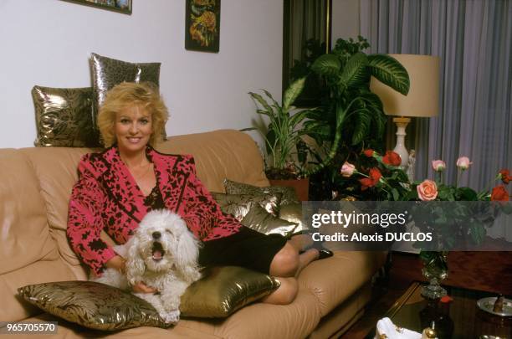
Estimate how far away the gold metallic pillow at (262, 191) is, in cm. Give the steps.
Endpoints: (224, 188), (297, 197)
Real size ≈ 38.1 cm
Size in the image = sqrt((297 - 224)^2 + (197 - 188)^2) = 74 px
Focal length ≈ 530 px
Distance from the camera = focal length * real size / size in the image = 530 * 38.1 / 74 = 272.9 cm
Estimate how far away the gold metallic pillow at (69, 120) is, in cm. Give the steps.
Endpoints: (35, 116), (93, 116)
Real size ≈ 23.3 cm
Size in the image = 93 - 35 = 58 px
Distance from the camera = focal length * real size / size in the image = 530 * 23.3 / 58 = 212.9 cm
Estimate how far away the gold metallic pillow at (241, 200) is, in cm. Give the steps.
Endpoints: (212, 196), (282, 196)
Real size ≈ 33.3 cm
Size in the image = 282 - 212 = 70 px
Distance from the camera = focal length * real size / size in the image = 530 * 33.3 / 70 = 252.1 cm
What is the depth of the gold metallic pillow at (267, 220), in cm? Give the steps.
Endpoints: (247, 211), (291, 234)
Real size ≈ 23.3 cm
Size in the image = sqrt((291 - 247)^2 + (234 - 211)^2) = 50 px
Distance from the camera = focal length * real size / size in the image = 530 * 23.3 / 50 = 247.0 cm
